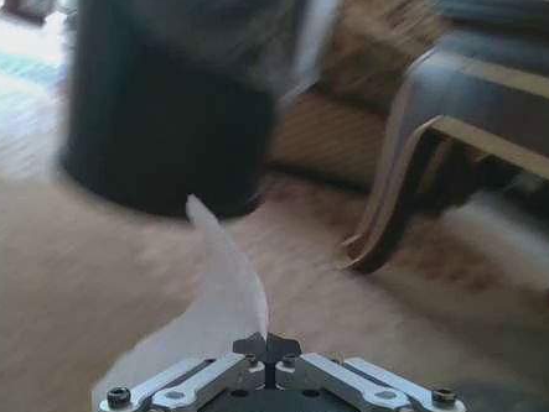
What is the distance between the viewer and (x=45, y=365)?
0.476 m

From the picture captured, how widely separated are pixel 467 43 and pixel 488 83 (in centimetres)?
9.0

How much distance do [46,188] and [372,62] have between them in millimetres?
770

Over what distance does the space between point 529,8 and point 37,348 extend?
0.722 metres

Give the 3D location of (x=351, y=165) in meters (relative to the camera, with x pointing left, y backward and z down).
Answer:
(-0.213, -1.388, -0.113)

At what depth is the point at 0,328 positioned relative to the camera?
501mm

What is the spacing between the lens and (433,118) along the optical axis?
80.9cm

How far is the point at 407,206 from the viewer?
883 millimetres

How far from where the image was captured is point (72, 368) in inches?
19.10

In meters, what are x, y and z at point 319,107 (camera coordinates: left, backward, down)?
(-0.109, -1.241, -0.246)

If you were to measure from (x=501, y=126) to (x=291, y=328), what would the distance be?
40.7 cm

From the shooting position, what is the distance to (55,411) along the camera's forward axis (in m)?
0.428

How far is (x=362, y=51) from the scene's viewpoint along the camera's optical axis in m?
1.147

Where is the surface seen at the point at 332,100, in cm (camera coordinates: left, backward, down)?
(-14.2, -123.4, -26.0)

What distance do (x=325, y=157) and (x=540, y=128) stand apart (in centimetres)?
73.4

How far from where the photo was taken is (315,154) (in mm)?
1341

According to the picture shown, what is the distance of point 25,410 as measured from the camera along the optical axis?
1.371 ft
